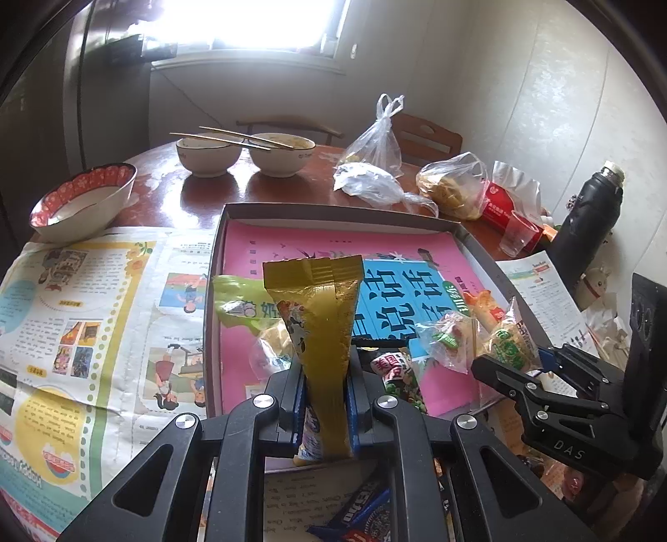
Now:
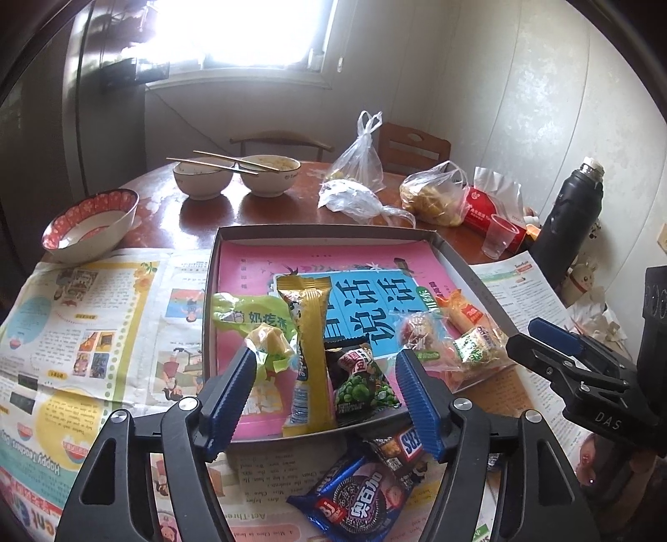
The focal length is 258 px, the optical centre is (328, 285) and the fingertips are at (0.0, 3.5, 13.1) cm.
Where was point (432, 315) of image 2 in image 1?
[460, 314]
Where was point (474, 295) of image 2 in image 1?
[500, 294]
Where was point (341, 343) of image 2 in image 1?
[376, 343]
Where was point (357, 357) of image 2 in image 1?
[394, 361]
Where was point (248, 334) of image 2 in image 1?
[263, 333]
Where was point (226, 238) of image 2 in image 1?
[234, 217]
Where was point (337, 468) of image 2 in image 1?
[367, 493]
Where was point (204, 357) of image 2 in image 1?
[206, 357]
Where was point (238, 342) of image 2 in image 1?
[249, 342]
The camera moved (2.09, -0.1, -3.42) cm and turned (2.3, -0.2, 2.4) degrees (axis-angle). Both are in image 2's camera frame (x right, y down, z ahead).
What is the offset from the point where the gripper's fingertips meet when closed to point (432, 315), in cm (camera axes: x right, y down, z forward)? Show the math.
Same point in image 1: (460, 314)
Lens distortion: too large to triangulate
Depth by eye: about 22.0 cm
Right of the camera: about 9.4 cm
Down from the camera: about 2.8 cm
Offset = (right, down, depth) - fingertips = (9.4, 2.8, 22.0) - (0.0, 3.5, 13.1) = (9.4, -0.7, 8.9) cm
Between the fingers? no
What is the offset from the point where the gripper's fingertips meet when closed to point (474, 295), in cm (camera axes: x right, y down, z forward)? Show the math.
Same point in image 1: (500, 294)
Lens distortion: too large to triangulate
Depth by eye: about 29.2 cm
Right of the camera: about 18.6 cm
Down from the camera: about 1.3 cm
Offset = (right, down, depth) - fingertips = (18.6, 1.3, 29.2) - (0.0, 3.5, 13.1) = (18.6, -2.2, 16.1) cm
Between the fingers? no
